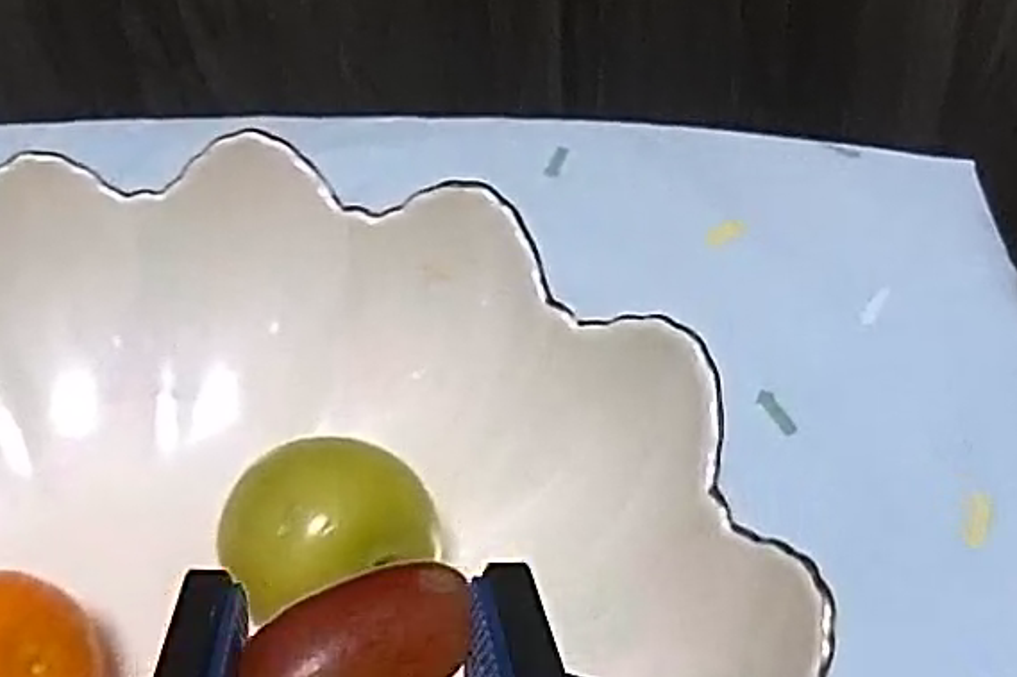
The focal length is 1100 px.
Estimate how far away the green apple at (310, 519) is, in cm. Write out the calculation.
True span ≈ 4.6 cm
Opposite edges: (218, 553), (418, 480)
Apparent span = √((418 − 218)² + (553 − 480)²) = 213 px
Depth = focal length × true span / apparent span = 1100 × 4.6 / 213 = 23.8 cm
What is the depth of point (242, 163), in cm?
27.8
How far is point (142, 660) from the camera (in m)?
0.253
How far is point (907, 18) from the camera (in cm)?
36.9
